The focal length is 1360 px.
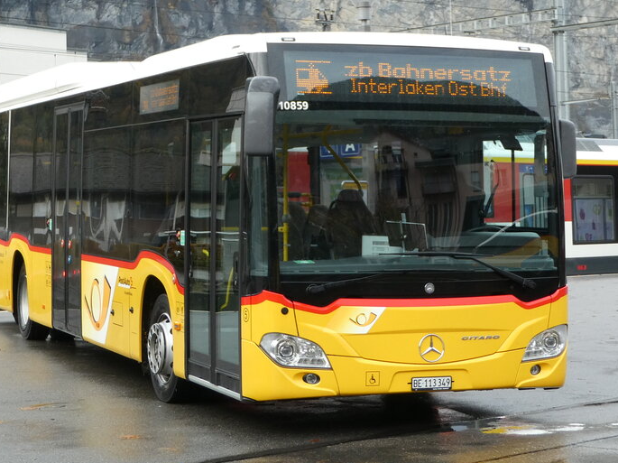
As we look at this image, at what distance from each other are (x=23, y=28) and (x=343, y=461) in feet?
234

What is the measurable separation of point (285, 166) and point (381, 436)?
1993 mm

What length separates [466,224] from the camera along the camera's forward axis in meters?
9.22

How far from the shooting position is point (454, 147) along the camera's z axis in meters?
9.27

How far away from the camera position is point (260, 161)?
29.8 ft

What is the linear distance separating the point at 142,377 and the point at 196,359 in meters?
2.87

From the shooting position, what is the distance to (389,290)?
895 centimetres

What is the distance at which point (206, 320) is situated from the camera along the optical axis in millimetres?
9855

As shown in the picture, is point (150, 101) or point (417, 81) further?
point (150, 101)

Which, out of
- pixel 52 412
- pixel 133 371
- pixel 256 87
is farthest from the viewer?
pixel 133 371

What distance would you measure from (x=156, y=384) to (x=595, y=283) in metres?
18.7

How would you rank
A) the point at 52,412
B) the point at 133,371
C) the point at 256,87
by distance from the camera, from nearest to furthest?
the point at 256,87 < the point at 52,412 < the point at 133,371

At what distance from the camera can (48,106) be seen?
1434 centimetres

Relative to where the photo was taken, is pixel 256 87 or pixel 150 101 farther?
pixel 150 101

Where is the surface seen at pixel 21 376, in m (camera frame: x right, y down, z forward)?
(-2.75, 1.39, 13.08)

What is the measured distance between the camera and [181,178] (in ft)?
34.0

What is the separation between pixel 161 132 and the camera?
1086cm

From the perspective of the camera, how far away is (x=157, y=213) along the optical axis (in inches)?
428

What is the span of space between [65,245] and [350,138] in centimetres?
534

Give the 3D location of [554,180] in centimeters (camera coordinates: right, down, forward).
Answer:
(171, -36, 950)

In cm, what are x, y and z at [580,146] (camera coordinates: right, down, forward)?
(622, -194, 3121)

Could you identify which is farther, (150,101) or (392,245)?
(150,101)

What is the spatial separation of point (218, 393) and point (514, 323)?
8.79 feet
